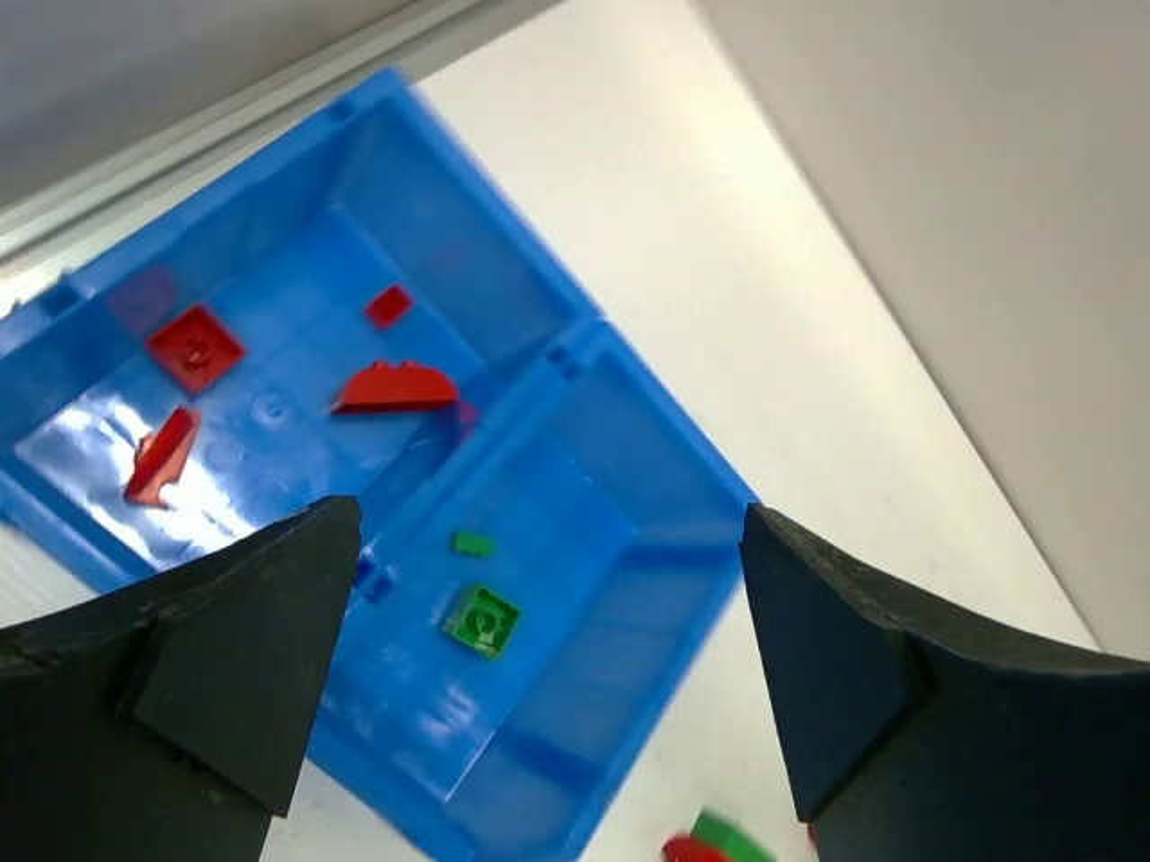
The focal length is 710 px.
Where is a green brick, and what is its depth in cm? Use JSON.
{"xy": [480, 620], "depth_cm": 40.0}
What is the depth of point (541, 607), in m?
0.433
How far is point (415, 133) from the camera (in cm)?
32.1
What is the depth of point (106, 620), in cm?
8.0
